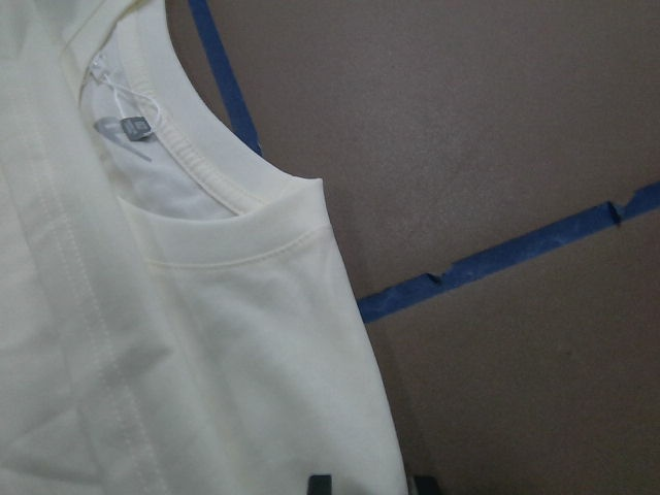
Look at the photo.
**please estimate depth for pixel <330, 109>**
22.5 cm

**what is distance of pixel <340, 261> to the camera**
19.0 cm

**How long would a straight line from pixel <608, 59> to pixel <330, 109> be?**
12.9 cm

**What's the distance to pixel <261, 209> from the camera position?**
20.2 cm

